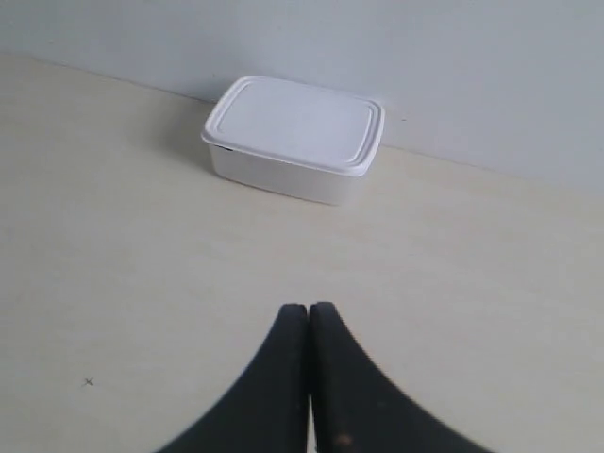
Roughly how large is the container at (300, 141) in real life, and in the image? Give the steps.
Real span: about 18.7 cm
Opposite edges: (208, 118), (373, 157)
Apparent span = sqrt((373 - 208)^2 + (157 - 118)^2) = 170 px
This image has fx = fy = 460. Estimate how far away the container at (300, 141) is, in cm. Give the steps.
Distance = focal length * real span / apparent span = 460 * 18.7 / 170 = 50.6 cm
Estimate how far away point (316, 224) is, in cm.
50.2
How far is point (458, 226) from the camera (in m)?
0.51
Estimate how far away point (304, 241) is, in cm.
48.6
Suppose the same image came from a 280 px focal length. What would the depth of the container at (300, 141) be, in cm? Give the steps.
Distance = focal length * real span / apparent span = 280 * 18.7 / 170 = 30.8 cm
